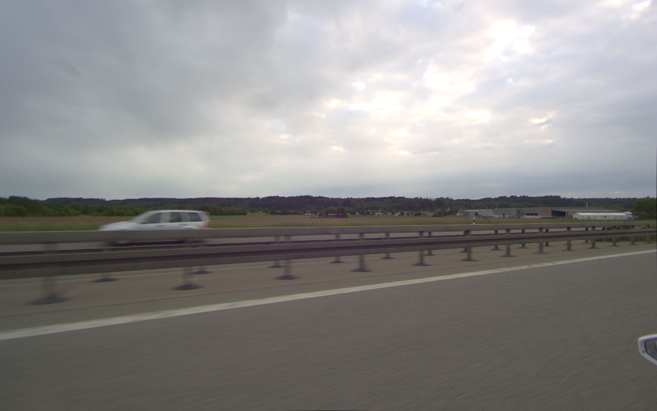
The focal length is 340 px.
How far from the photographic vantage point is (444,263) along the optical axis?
892cm

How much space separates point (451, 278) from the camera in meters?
6.98

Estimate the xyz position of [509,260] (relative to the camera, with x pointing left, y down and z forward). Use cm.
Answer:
(-505, 143, 952)

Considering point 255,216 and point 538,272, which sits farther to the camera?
point 255,216

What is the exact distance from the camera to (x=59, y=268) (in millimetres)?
4980

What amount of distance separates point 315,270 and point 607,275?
6671mm

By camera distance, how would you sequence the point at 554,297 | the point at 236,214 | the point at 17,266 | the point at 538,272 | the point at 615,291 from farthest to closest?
the point at 236,214 → the point at 538,272 → the point at 615,291 → the point at 554,297 → the point at 17,266

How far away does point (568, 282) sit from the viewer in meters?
6.90

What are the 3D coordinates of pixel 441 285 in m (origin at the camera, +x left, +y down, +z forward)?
(-2.07, 1.40, 6.33)

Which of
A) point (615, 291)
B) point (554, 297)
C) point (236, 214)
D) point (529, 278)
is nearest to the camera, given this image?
point (554, 297)

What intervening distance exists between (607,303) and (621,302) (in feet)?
1.09

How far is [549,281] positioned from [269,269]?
244 inches

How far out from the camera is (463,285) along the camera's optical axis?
6.42 meters

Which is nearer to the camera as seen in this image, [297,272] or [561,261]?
[297,272]

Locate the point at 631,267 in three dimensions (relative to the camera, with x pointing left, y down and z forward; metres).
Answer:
(-7.87, 1.50, 8.83)

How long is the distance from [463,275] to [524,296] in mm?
1657

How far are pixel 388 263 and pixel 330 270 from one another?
203 cm

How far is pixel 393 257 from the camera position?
1107 centimetres

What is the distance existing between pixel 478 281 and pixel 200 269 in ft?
20.7

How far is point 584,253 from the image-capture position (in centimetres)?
1132

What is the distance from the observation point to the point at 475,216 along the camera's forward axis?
1335 inches

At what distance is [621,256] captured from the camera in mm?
11024

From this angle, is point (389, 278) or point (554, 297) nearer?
point (554, 297)
